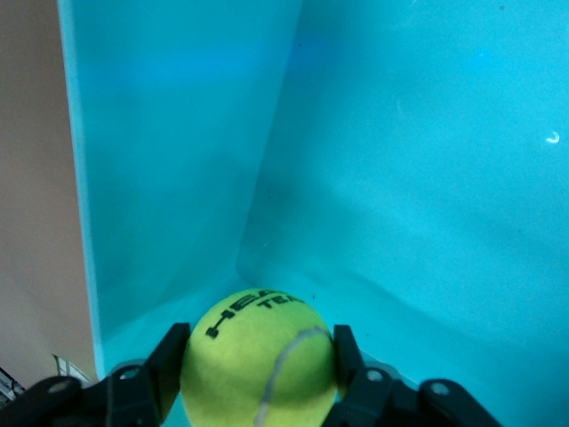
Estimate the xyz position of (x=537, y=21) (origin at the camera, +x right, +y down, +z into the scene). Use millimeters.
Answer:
(85, -65, 116)

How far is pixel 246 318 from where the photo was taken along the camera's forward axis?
13.4cm

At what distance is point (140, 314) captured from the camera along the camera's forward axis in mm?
163

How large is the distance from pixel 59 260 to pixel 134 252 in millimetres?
269

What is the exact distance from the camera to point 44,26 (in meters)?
0.21

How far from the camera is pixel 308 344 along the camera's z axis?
13.2 cm

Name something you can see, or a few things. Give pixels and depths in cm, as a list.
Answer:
- tennis ball (258, 356): 12.4 cm

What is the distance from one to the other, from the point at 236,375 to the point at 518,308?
13.4 centimetres

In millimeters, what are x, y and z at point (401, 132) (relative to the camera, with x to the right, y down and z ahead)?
(50, -36, 150)

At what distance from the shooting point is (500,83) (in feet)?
0.42

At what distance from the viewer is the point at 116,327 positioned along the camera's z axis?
0.502ft

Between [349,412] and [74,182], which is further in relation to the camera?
[74,182]

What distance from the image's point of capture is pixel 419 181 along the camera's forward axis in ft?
0.51

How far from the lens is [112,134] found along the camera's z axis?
0.10 m

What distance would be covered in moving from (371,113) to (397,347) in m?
0.14

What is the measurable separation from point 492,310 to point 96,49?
0.19m

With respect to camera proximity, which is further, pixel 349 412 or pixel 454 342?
pixel 454 342
